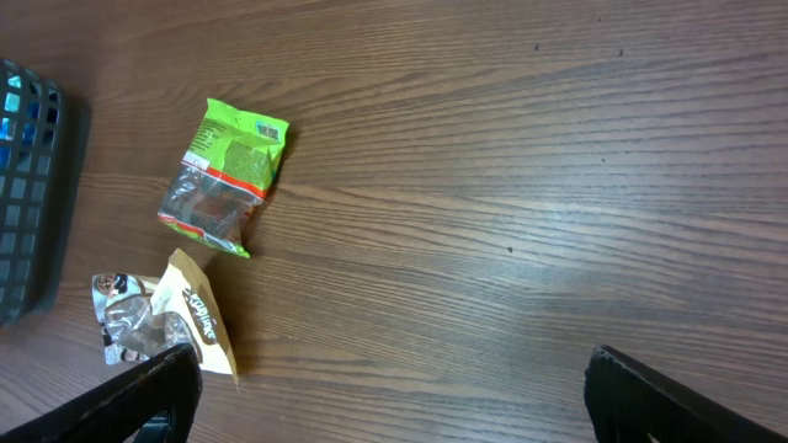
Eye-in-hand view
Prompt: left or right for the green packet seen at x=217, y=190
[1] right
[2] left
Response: 2

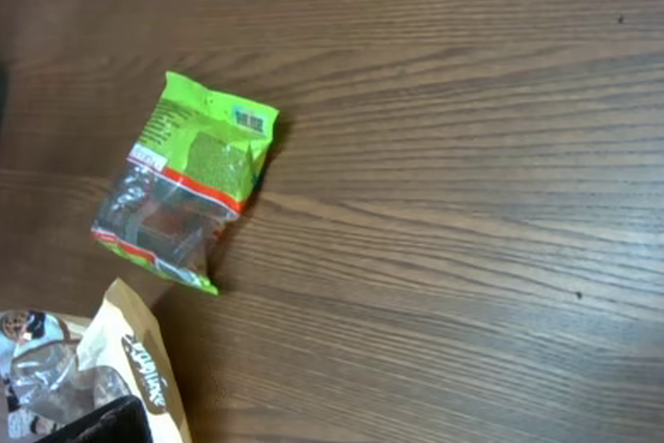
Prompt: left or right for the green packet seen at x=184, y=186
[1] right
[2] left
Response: 2

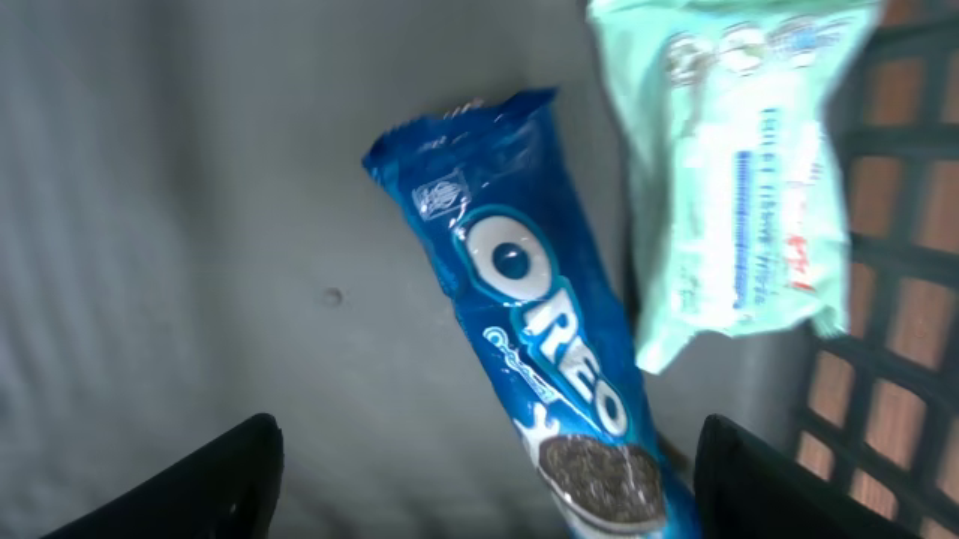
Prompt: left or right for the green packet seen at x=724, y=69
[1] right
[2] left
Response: 1

